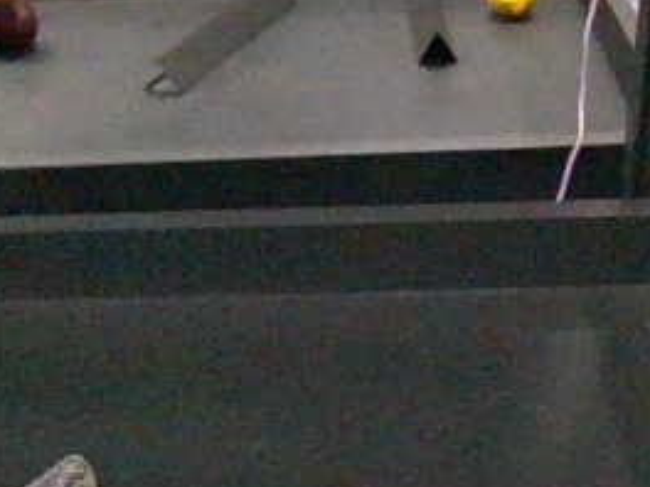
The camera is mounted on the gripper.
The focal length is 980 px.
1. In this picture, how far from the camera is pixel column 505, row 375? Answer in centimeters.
73.8
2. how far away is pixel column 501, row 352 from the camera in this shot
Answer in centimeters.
76.2
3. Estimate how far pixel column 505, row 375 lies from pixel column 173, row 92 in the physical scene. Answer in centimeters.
62.9
